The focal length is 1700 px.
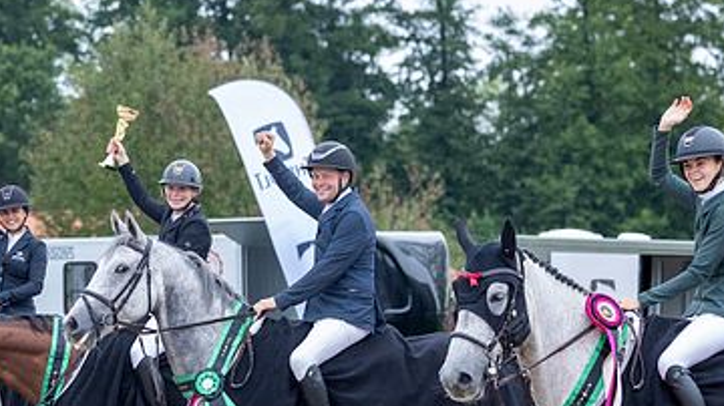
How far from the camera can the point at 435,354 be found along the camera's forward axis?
9580mm

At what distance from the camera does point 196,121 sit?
35.6 metres

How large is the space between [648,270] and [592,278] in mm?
764

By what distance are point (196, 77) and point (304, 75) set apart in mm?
13521

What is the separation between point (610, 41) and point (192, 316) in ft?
128

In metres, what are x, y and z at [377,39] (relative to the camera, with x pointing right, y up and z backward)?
(0.45, 4.90, -50.85)

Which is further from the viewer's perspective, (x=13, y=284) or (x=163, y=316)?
(x=13, y=284)

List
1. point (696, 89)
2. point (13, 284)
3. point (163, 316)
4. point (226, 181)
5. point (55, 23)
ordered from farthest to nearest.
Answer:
point (55, 23) → point (696, 89) → point (226, 181) → point (13, 284) → point (163, 316)

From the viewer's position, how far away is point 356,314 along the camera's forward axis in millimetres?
9574

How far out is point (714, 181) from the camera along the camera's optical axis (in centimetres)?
847

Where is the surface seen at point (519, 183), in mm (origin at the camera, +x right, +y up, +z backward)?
(4471, 544, -48643)

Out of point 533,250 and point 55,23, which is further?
point 55,23

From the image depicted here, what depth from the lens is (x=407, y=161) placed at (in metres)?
49.1

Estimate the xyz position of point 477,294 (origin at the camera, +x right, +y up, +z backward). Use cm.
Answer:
(53, -42, -784)

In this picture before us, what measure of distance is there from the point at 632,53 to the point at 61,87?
65.3 feet

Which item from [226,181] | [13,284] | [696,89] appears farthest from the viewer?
[696,89]

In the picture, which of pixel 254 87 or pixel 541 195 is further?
pixel 541 195

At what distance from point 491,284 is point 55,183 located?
29323mm

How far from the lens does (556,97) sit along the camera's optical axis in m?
48.5

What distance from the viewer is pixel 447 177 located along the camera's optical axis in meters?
49.9

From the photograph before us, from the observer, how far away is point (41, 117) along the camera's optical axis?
181ft

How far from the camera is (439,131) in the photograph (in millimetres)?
49717

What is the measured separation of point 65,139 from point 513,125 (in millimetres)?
16780
